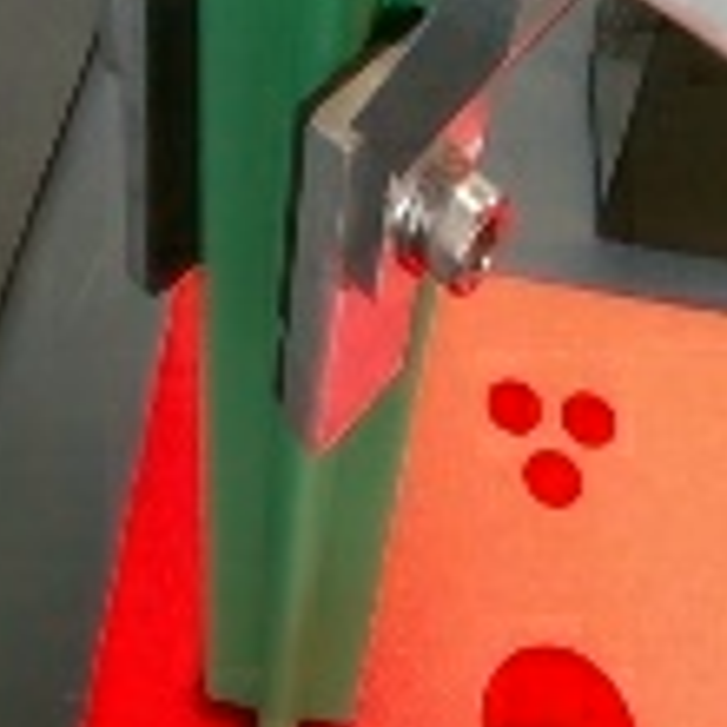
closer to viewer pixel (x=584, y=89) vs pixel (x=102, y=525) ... pixel (x=102, y=525)
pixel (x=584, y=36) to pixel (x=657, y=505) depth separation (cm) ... 20
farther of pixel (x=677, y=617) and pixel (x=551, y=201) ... pixel (x=551, y=201)
